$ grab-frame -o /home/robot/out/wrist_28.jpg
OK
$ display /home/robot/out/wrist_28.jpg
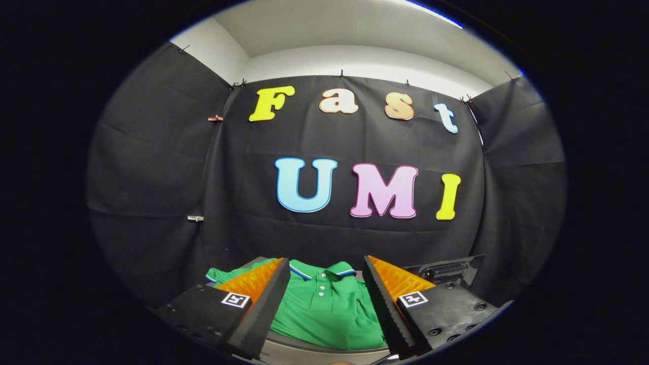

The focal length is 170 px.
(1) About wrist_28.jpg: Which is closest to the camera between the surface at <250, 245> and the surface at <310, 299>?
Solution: The surface at <310, 299>.
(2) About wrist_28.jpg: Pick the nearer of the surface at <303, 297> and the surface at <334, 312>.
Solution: The surface at <334, 312>.
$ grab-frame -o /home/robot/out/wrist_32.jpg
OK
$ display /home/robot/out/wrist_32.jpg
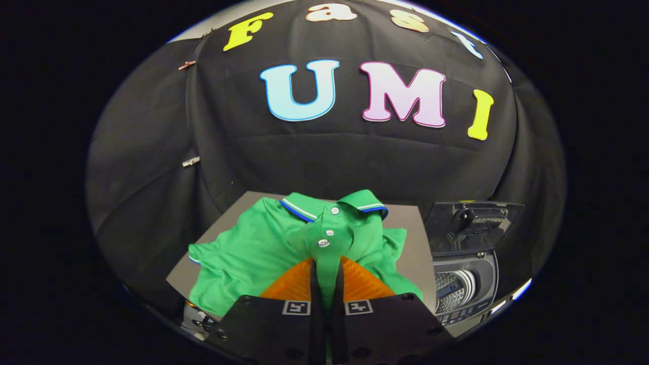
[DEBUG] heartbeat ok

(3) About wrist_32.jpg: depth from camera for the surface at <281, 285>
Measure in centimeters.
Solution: 8.7cm.
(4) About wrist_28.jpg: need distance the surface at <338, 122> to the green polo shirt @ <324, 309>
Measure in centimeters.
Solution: 92.3cm.
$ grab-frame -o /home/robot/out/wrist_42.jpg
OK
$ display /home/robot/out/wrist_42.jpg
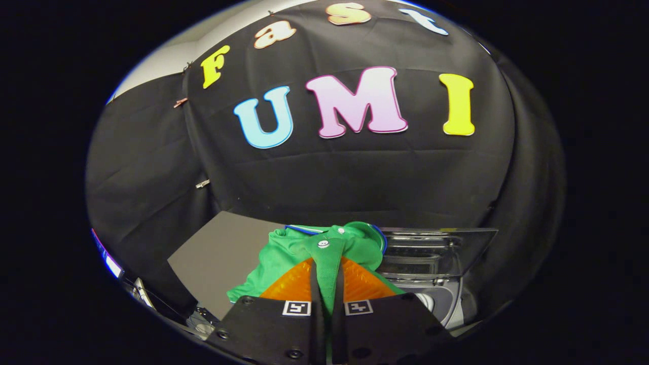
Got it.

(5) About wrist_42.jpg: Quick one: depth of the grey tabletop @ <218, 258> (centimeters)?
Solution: 30.6cm.
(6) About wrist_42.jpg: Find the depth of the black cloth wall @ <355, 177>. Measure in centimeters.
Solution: 73.9cm.
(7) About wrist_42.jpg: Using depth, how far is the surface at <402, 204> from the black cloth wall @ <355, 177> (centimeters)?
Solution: 27.6cm.
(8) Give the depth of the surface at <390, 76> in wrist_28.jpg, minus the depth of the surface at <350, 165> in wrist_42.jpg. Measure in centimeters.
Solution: 19.2cm.
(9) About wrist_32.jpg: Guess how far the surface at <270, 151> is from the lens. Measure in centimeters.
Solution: 71.3cm.
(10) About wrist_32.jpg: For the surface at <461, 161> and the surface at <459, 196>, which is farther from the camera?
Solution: The surface at <459, 196>.
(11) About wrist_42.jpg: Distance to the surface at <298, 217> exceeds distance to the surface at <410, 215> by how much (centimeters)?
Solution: 21.4cm.
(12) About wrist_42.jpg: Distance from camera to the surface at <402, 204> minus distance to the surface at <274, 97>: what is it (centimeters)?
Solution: 13.9cm.
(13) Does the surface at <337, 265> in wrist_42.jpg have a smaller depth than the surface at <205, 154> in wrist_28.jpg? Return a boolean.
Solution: True
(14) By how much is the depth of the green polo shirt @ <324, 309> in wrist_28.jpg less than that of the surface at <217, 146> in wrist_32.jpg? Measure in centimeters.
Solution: 52.1cm.
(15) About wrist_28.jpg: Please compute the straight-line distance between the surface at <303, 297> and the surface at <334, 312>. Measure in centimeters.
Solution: 5.9cm.
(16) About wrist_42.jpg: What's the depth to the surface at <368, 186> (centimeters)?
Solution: 74.1cm.
